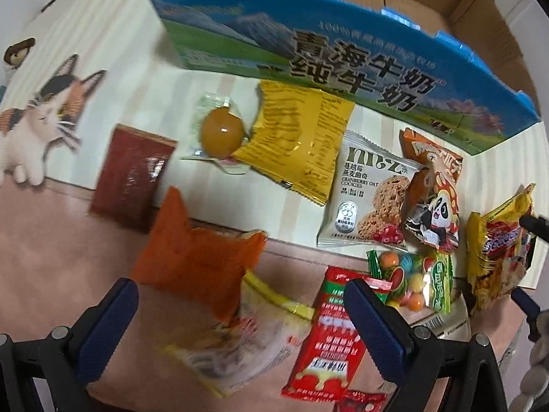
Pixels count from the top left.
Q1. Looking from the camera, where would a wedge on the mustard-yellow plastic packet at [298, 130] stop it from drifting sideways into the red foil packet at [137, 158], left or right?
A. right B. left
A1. B.

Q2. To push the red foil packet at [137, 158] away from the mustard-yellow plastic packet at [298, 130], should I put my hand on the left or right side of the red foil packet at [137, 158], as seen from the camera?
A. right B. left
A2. A.

